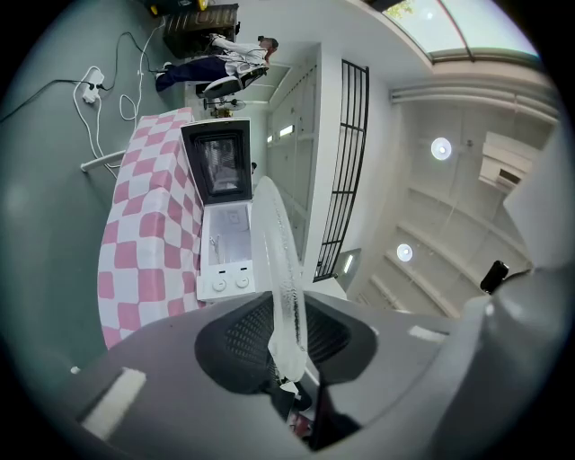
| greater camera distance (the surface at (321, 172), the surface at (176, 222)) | The surface at (321, 172). |
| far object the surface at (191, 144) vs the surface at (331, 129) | The surface at (331, 129). |
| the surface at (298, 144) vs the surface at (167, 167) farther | The surface at (298, 144). |
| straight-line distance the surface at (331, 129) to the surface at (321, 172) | 0.8 m. |
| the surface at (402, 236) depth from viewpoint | 3.6 m. |
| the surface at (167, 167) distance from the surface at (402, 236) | 5.3 m. |
